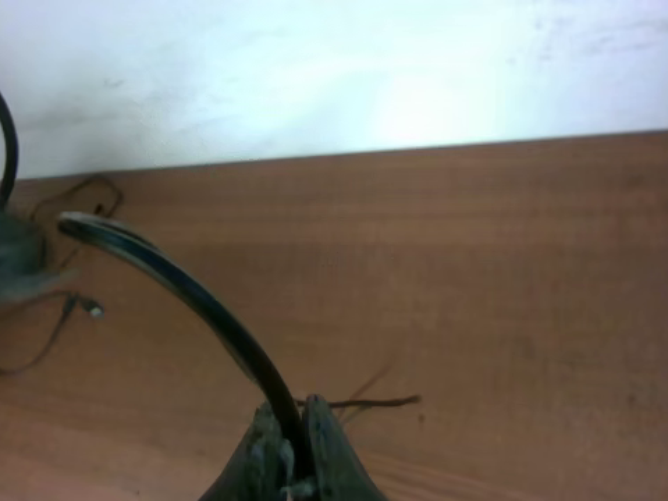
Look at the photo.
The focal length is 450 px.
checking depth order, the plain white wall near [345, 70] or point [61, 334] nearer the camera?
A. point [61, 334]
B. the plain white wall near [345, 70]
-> B
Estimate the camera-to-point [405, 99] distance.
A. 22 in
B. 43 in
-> A
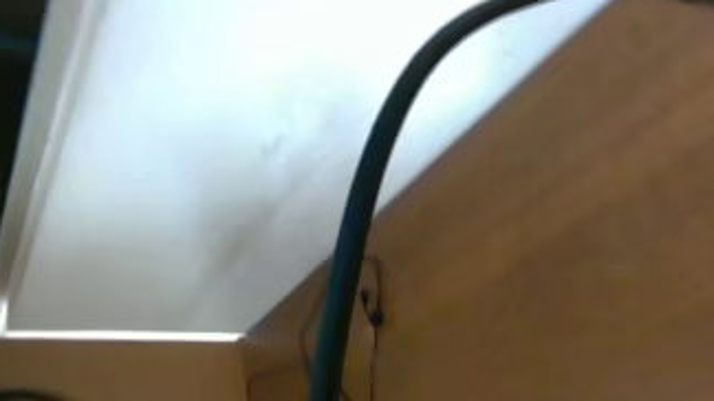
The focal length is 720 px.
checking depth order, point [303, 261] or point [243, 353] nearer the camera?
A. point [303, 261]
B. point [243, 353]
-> A
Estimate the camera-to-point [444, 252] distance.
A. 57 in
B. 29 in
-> B
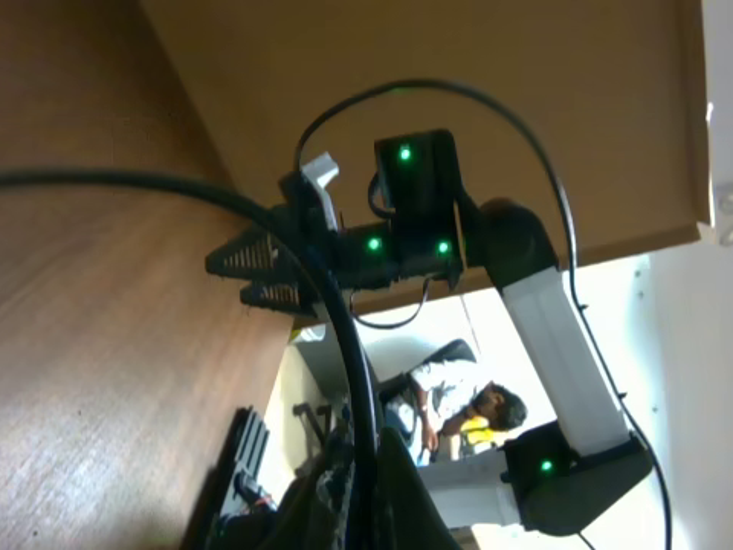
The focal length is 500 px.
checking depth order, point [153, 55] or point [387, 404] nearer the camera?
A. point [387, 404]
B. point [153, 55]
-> B
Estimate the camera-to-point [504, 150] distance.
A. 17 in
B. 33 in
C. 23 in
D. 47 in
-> B
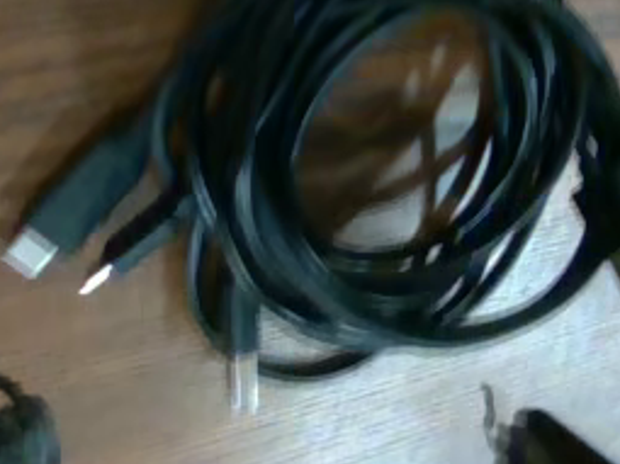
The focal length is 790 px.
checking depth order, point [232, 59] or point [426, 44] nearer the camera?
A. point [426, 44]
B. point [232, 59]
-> B
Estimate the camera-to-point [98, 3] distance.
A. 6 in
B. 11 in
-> A
